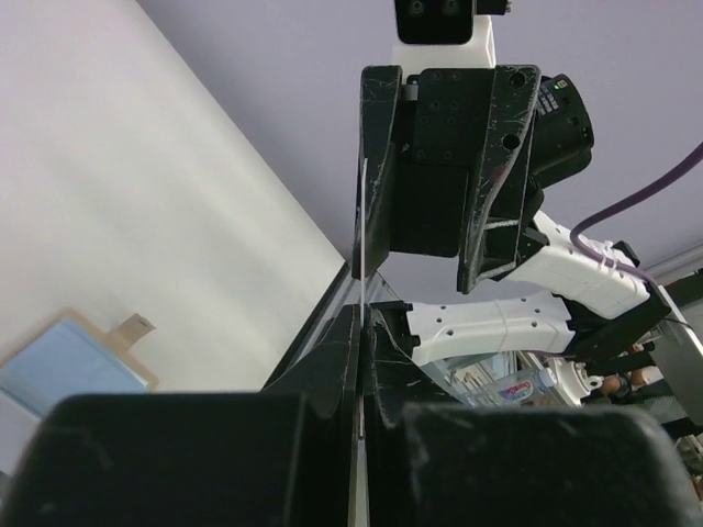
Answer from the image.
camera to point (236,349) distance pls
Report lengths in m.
Around 0.495 meters.

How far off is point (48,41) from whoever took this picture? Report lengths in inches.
It's roughly 19.9 inches from the lens.

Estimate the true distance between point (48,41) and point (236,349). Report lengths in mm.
Close to 429 millimeters.

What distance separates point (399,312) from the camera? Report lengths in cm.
51.2 centimeters from the camera.

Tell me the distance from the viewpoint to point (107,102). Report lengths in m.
0.526 meters or so.

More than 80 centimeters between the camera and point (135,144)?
no

